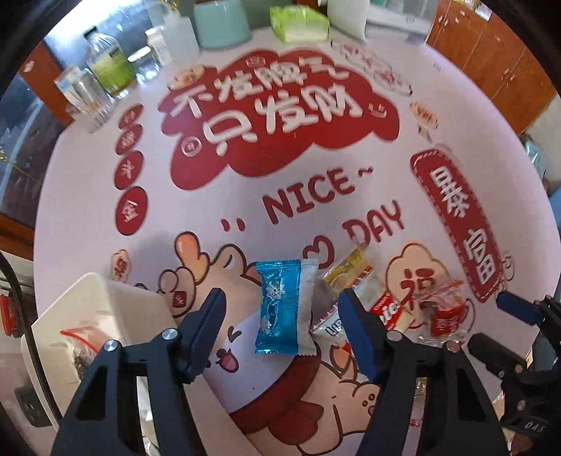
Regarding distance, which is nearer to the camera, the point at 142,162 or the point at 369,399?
the point at 369,399

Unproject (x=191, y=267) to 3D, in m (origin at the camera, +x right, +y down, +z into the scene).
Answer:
(-0.080, 0.027, 0.185)

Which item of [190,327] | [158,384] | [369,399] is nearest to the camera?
[158,384]

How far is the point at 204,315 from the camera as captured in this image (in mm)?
87

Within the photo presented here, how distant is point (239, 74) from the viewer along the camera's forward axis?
262 mm

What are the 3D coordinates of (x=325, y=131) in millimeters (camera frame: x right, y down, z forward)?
(53, -122, 222)

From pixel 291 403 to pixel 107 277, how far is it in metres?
0.23

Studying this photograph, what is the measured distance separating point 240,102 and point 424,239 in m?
0.27

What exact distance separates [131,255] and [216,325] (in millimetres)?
161

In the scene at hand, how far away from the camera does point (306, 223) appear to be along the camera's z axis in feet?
0.63

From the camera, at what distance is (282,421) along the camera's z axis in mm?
143

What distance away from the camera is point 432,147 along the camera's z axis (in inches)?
8.49

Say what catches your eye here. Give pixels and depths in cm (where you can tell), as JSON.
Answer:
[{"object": "blue packet", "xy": [281, 309], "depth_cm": 15.3}, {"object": "cookie packet", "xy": [365, 302]}, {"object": "table mat", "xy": [245, 210], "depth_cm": 19.8}]

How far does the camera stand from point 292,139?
21.9 centimetres

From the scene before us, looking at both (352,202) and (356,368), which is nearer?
(356,368)

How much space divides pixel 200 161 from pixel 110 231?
0.14m

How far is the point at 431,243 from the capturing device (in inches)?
7.20

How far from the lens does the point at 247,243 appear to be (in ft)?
0.62
